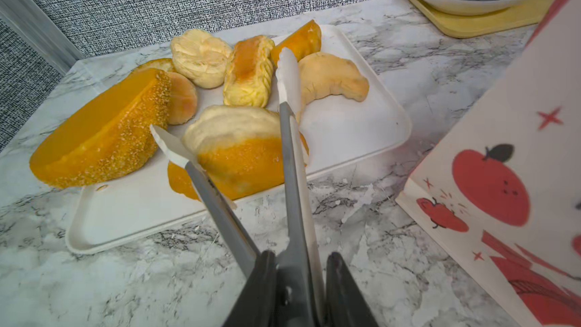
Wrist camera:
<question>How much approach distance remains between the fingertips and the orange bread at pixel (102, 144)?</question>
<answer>0.122 m ahead.</answer>
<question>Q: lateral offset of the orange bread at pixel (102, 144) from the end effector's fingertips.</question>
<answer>It comes to 0.182 m to the left.</answer>
